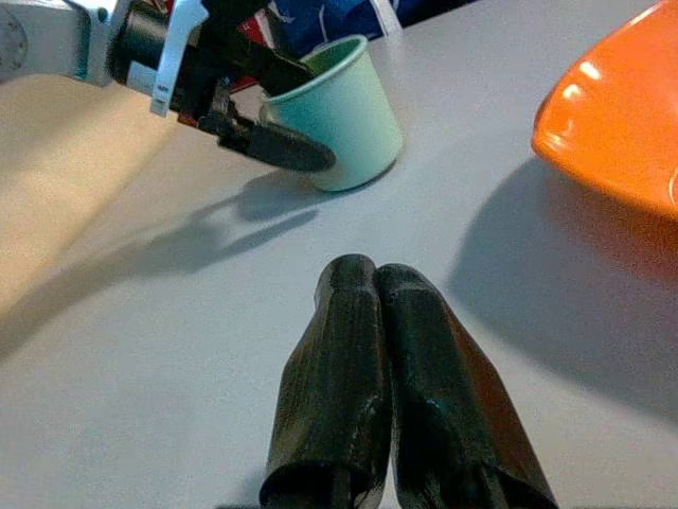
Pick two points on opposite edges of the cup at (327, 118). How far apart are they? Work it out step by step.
Actual size ≈ 10.0 cm
Opposite edges: (305, 57), (353, 186)
Size in the image = √((353 - 305)² + (186 - 57)²) = 138 px
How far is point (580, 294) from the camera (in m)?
0.166
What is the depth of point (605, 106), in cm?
20.2
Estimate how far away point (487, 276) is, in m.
0.191
